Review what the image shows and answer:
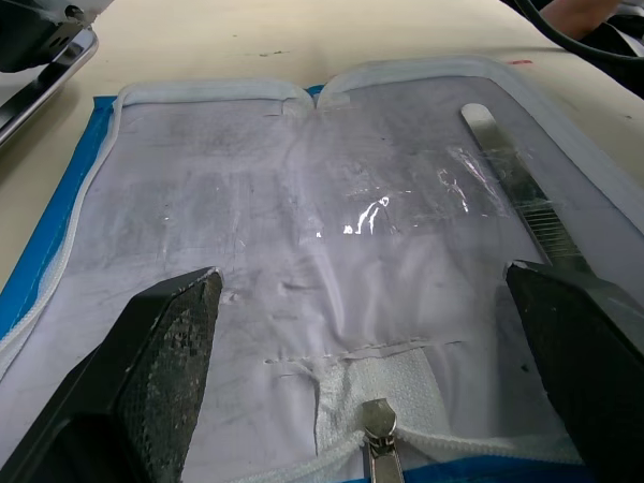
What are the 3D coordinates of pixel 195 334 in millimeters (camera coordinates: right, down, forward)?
(-25, 18, 83)

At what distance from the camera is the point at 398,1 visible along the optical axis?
27.9cm

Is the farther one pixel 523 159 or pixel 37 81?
pixel 37 81

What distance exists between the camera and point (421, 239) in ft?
0.368

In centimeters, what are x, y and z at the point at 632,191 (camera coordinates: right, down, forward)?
(8.8, -1.4, 11.8)

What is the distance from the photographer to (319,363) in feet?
0.295

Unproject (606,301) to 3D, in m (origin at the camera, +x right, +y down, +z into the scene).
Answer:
(0.048, 0.010, 0.071)

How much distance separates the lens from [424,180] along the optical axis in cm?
13.0

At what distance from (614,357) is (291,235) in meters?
0.077

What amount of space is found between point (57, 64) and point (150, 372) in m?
0.170

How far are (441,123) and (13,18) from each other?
0.146 m

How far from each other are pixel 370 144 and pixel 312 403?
9.2cm

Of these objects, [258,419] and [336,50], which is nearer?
[258,419]

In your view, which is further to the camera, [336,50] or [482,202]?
[336,50]

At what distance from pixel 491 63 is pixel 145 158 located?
0.149m

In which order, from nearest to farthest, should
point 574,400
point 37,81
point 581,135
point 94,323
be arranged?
point 574,400
point 94,323
point 581,135
point 37,81

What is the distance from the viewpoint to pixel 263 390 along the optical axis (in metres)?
0.086

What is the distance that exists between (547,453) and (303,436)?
0.044 metres

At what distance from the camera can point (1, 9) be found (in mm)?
130

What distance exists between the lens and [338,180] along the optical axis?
13.1 centimetres

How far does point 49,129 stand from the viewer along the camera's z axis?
0.172m

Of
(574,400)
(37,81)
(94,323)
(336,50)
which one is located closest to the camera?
(574,400)

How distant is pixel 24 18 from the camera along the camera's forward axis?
13.5cm
